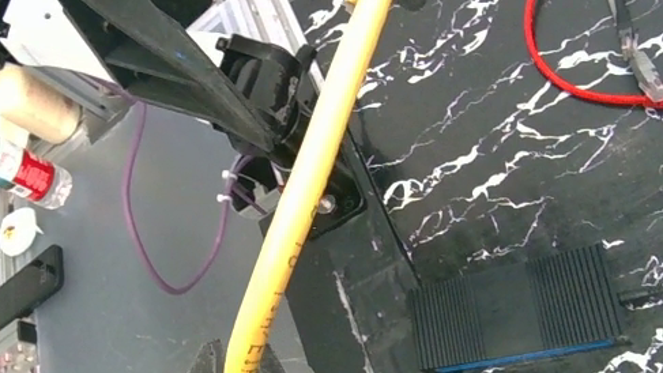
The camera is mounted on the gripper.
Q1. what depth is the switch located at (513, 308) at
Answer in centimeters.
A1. Estimated at 41.7 cm.

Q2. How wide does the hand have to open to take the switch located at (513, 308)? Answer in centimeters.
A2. That'd be about 7.1 cm.

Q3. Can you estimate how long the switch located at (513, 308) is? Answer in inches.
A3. Approximately 5.3 in.

